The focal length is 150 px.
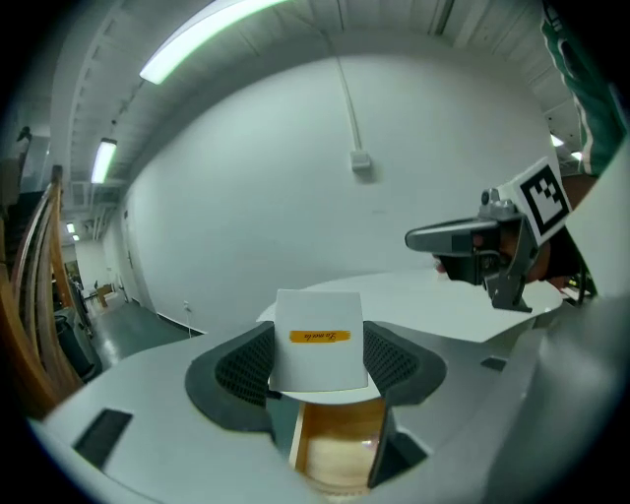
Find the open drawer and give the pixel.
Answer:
(338, 441)

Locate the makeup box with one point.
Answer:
(318, 340)

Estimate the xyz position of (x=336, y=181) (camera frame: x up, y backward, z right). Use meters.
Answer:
(0.349, -0.718, 0.096)

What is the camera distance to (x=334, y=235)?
0.772 meters

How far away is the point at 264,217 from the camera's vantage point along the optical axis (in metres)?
0.840

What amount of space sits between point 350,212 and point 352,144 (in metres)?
0.361

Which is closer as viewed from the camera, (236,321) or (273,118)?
(273,118)

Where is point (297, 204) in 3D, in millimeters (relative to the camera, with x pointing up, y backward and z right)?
(247, -783, -106)

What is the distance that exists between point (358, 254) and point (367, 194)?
1.018 ft

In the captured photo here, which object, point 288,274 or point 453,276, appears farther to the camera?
point 288,274

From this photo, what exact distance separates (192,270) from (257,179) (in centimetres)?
101.5

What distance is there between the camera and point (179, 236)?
1.074 m

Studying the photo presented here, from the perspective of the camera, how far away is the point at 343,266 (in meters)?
0.790

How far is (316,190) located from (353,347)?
2.499ft

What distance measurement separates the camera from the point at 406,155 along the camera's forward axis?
612mm

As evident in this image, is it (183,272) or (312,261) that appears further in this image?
(183,272)

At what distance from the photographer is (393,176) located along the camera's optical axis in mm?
650

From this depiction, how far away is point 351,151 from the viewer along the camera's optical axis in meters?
0.671

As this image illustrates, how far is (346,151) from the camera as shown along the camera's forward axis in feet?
2.220
